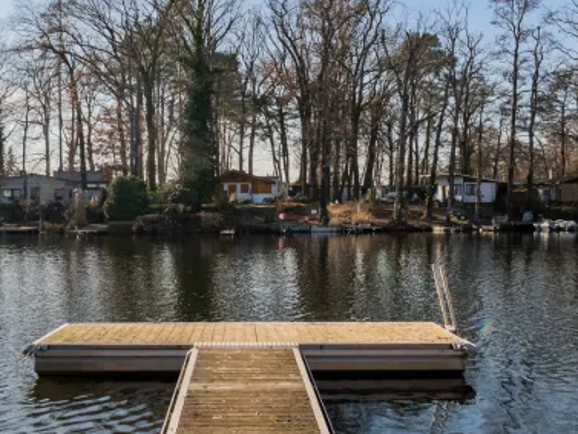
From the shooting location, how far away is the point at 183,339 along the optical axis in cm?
1587

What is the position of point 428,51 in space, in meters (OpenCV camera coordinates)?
(10.57, -12.61, 60.81)

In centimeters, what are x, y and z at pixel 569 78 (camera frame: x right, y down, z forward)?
(2225, -1097, 6380)

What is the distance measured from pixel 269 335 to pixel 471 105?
5324 cm

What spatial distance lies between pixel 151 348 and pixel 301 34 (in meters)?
47.9

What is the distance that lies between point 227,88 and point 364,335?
47807mm

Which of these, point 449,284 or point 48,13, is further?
point 48,13

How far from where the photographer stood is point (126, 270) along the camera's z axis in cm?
3308

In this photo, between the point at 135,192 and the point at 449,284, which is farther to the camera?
the point at 135,192

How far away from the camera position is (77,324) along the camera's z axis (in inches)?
692

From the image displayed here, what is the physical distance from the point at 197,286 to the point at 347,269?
7.86 m

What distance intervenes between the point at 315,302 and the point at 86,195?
148ft

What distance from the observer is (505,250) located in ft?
140

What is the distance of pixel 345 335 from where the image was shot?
16318 millimetres

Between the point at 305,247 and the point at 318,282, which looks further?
the point at 305,247

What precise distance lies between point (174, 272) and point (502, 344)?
16816 mm

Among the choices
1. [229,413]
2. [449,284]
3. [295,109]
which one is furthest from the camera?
[295,109]

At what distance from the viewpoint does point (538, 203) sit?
6697 cm

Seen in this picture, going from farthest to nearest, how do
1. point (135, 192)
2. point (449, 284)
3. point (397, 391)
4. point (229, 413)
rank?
point (135, 192), point (449, 284), point (397, 391), point (229, 413)

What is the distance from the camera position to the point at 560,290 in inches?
1053

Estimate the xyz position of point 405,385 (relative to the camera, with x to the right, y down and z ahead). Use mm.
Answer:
(2184, 3176, 15092)

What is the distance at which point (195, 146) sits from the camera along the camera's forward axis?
55848 mm

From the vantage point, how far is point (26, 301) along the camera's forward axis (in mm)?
25151
